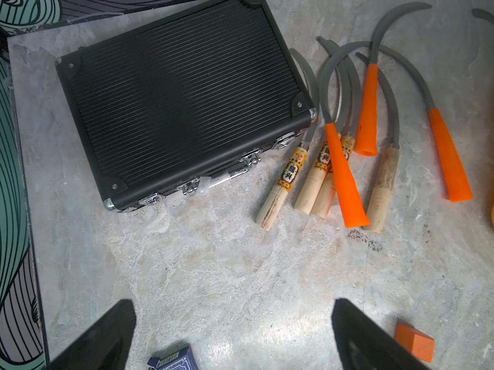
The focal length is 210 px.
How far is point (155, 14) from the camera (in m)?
0.354
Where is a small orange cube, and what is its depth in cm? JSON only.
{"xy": [414, 341], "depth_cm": 27.9}
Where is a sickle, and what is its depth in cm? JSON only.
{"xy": [367, 126], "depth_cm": 32.4}
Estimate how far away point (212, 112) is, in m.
0.270
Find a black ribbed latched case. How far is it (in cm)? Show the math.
Location: (186, 94)
Endpoints: (81, 138), (292, 60)
Span in the image = √((292 - 81)² + (138 - 60)²) = 225 px
Actual span ≈ 29.1 cm
Depth = focal length × actual span / span in the image = 210 × 29.1 / 225 = 27.2 cm
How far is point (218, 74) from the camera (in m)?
0.276
